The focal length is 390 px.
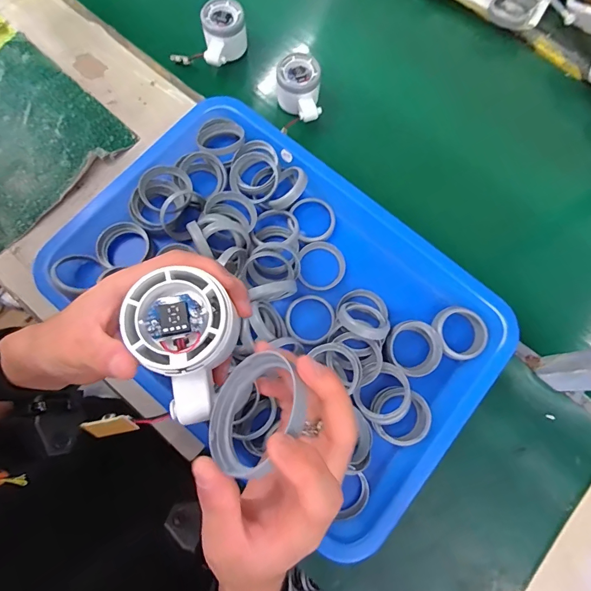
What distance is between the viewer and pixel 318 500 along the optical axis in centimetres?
15.7

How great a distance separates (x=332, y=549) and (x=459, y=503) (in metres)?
0.152

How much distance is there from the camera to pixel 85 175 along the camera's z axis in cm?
49.6

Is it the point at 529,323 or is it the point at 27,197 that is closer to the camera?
the point at 27,197

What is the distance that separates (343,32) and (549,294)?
2.262 feet

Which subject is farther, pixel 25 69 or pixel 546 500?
pixel 25 69

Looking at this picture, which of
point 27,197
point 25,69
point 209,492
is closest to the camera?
point 209,492

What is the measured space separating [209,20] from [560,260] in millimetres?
780

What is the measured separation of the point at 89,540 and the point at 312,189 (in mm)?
411

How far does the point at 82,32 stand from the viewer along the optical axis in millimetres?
551

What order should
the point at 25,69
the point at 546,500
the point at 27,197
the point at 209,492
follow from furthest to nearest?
the point at 25,69, the point at 27,197, the point at 546,500, the point at 209,492

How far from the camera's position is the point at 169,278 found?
0.678 ft

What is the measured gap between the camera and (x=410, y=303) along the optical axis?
481mm

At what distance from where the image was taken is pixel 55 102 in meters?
0.524

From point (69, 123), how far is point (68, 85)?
6.1cm

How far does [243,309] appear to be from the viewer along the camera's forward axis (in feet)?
0.796

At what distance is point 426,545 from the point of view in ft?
1.348

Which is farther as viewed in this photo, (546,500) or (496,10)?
(496,10)

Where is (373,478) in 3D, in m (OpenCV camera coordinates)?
(0.084, 0.198, 0.418)

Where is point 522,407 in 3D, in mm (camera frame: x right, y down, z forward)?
(266, 132, 455)

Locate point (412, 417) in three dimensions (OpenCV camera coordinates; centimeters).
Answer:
(13.1, 13.7, 43.6)

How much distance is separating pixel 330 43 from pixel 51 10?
1.664 ft

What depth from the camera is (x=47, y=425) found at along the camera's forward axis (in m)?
0.274
